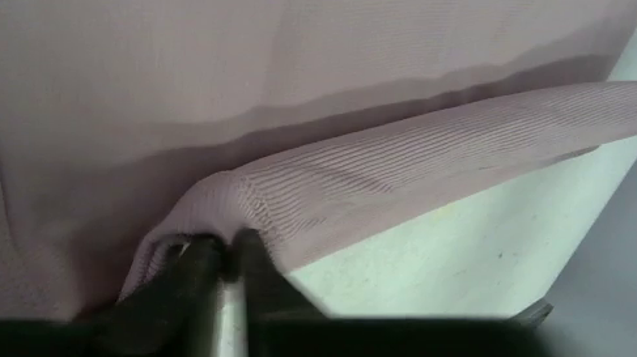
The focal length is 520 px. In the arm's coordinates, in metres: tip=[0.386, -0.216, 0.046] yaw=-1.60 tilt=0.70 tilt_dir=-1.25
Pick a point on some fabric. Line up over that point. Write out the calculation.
Fabric: at (77, 39)
Going straight down, the gripper lands at: (227, 236)
Offset right in the image ≈ -0.023 m
Offset up in the image ≈ 0.057 m
Image right, in the arm's axes = (cos(yaw), sin(yaw)) = (cos(-1.60), sin(-1.60)) = (-0.029, -1.000)
Image up, in the arm's axes = (-sin(yaw), cos(yaw)) = (1.000, -0.029)
Move = offset right × image right + offset up × image up = -0.023 × (-0.029, -1.000) + 0.057 × (1.000, -0.029) = (0.058, 0.021) m
New position = tip + move = (0.386, -0.216) + (0.058, 0.021) = (0.444, -0.195) m
Distance to move = √(0.058² + 0.021²) = 0.062 m
Already lined up (within 0.02 m)? 0.062 ≥ 0.02, so no
